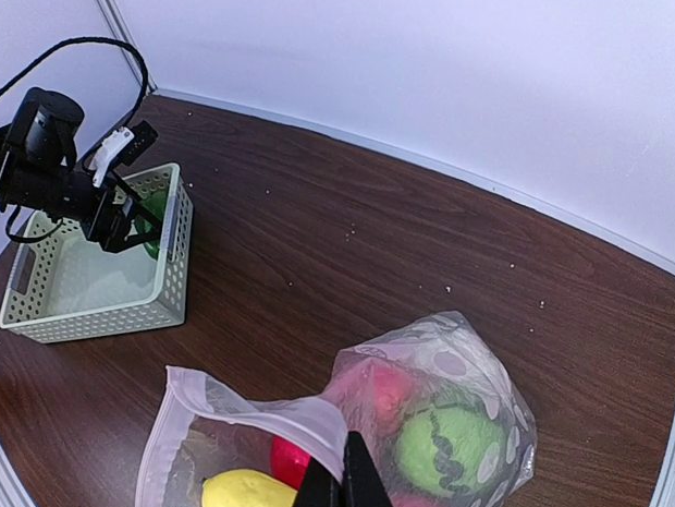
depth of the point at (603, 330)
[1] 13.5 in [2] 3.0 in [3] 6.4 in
[1] 13.5 in
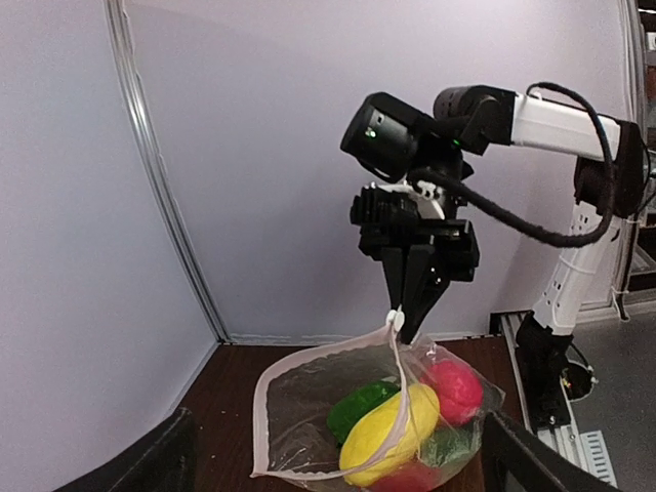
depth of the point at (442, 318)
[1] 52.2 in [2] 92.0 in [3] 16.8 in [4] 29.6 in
[4] 29.6 in
